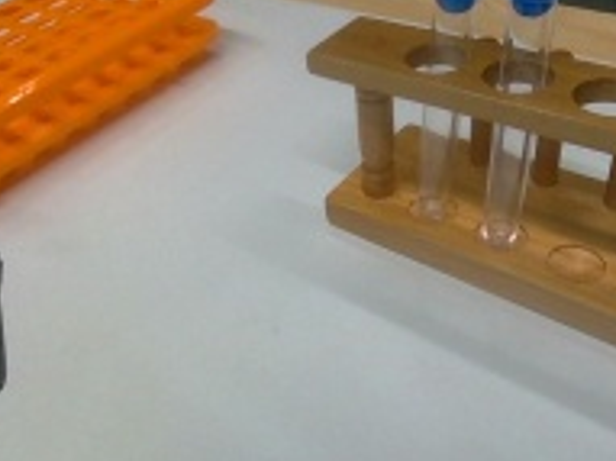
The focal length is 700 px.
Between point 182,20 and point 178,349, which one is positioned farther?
point 182,20

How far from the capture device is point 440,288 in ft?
0.915

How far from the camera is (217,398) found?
0.829 feet

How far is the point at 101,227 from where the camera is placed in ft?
1.097

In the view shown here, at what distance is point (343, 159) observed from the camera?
351mm

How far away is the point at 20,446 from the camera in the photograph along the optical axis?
0.809 ft

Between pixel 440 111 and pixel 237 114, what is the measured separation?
0.170m

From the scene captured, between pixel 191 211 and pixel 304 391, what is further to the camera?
pixel 191 211

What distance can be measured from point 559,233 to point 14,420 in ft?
0.710

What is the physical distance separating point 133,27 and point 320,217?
0.555 ft

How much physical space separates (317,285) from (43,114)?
19.4cm

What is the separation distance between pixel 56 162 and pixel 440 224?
8.65 inches

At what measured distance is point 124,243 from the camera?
32.4 centimetres

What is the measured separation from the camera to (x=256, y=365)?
0.858 feet

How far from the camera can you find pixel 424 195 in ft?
0.935

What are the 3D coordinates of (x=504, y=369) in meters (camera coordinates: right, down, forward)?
(0.067, 0.048, 0.247)

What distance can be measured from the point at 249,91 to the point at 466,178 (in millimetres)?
162

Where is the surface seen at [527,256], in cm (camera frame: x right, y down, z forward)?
(8.1, 0.9, 26.6)

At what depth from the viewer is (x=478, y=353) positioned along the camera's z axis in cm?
25.4

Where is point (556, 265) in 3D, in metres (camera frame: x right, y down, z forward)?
(0.090, 0.013, 0.261)

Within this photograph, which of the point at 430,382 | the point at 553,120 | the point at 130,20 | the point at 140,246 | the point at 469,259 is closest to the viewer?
the point at 553,120

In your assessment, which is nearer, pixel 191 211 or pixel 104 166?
pixel 191 211

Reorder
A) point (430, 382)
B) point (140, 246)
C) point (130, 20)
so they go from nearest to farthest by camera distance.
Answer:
1. point (430, 382)
2. point (140, 246)
3. point (130, 20)
